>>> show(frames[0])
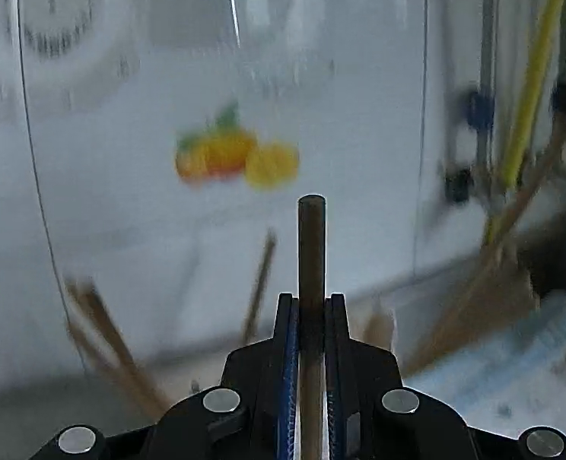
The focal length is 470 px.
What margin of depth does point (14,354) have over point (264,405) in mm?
227 mm

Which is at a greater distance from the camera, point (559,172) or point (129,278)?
point (559,172)

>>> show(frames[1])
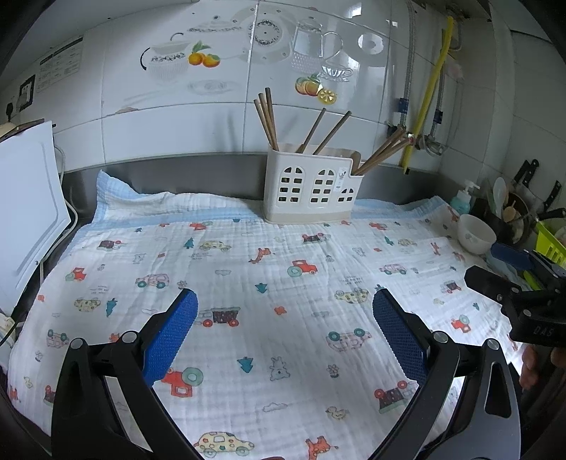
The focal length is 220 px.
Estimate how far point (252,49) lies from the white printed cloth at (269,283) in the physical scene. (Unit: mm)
433 mm

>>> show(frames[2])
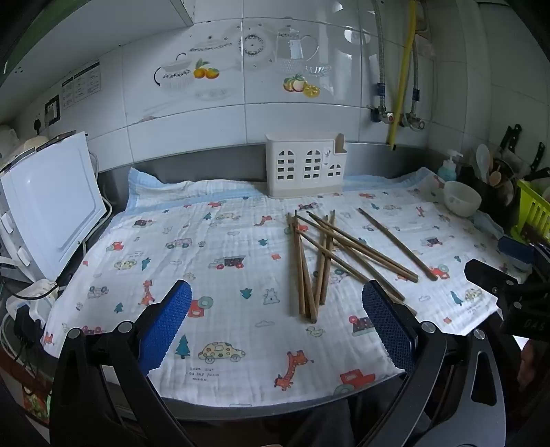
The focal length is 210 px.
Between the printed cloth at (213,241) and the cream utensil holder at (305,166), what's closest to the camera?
the printed cloth

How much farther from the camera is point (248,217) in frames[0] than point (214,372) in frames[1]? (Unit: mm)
192 mm

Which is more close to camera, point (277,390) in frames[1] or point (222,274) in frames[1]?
point (277,390) in frames[1]

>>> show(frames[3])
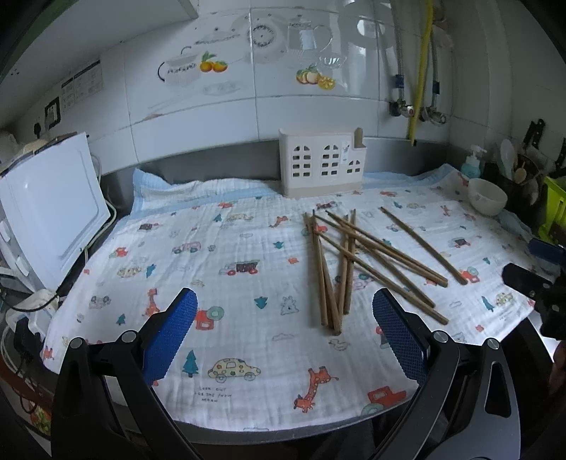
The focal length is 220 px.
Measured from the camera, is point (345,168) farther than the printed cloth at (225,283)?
yes

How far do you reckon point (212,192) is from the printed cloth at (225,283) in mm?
278 mm

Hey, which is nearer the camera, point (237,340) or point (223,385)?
point (223,385)

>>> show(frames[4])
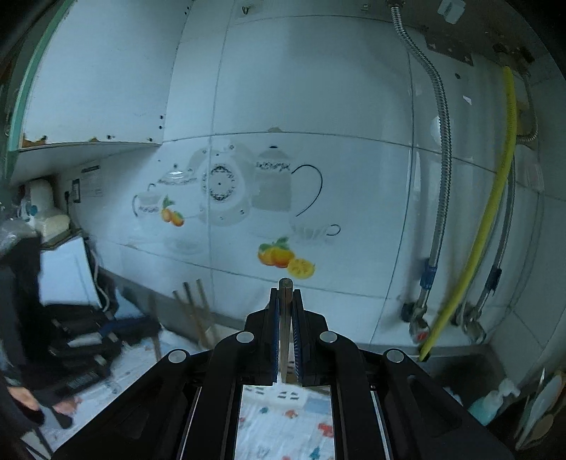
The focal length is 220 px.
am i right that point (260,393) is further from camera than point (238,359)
yes

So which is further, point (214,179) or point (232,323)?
point (232,323)

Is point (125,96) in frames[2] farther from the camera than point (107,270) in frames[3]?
yes

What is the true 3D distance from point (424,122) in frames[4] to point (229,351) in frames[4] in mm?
364 mm

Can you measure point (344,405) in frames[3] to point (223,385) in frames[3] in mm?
111 mm

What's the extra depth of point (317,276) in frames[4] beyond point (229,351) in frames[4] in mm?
285 mm

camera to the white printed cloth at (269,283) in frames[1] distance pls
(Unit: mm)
287 mm

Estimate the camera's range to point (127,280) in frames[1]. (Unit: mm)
245 mm

